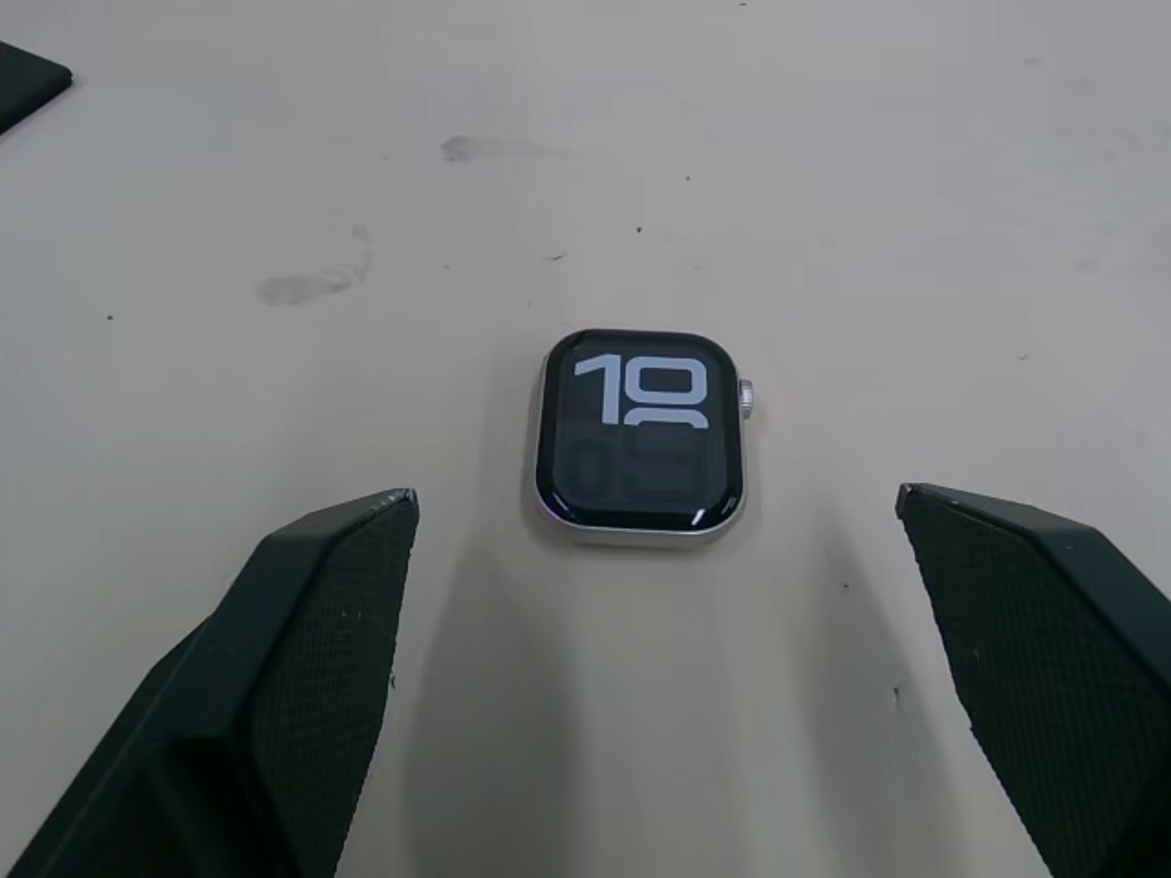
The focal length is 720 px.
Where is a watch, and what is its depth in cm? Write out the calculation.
Location: (641, 410)
Endpoints: (533, 431), (743, 443)
Size in pixels = √((743 - 533)² + (443 - 431)²) = 210 px
Physical size ≈ 3.6 cm
Depth = focal length × physical size / size in pixels = 720 × 3.6 / 210 = 12.3 cm
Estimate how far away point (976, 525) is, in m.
0.08
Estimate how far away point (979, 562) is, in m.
0.08
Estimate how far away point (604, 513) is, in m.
0.12
